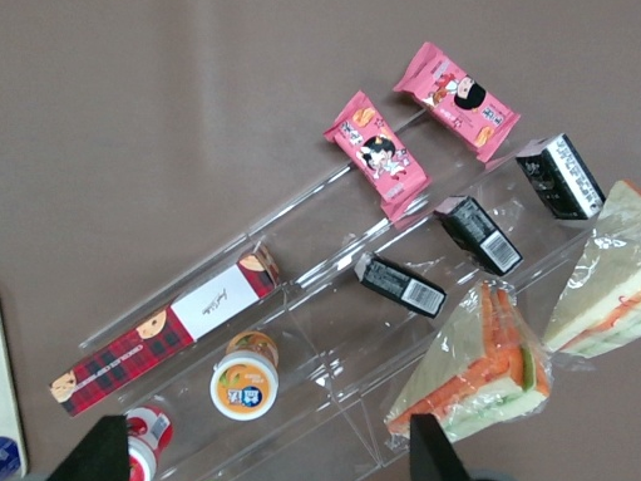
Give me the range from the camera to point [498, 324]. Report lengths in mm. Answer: 358 millimeters.
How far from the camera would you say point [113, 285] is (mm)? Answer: 548 millimeters.
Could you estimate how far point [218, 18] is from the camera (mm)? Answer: 531 millimeters.
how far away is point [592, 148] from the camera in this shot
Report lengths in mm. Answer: 557 millimeters.
